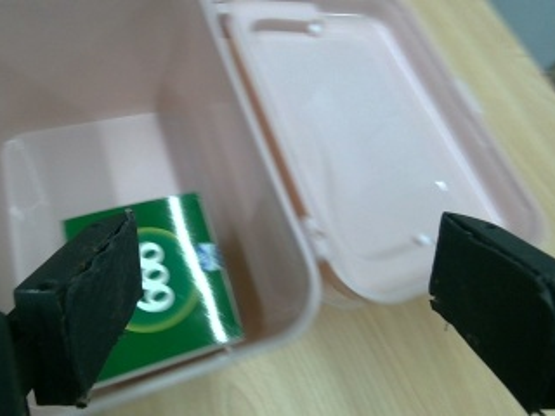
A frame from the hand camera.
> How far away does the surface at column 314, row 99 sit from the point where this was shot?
25.1 centimeters.
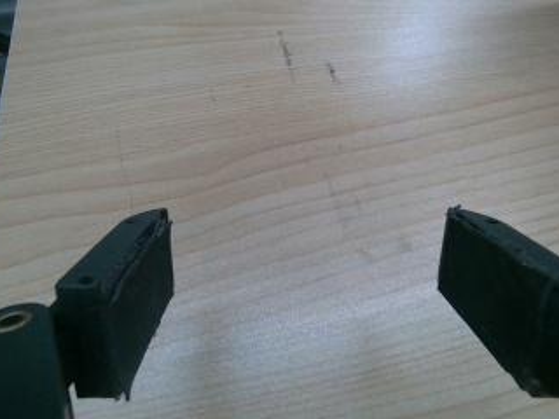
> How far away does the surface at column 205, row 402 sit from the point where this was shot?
12.8 centimeters.
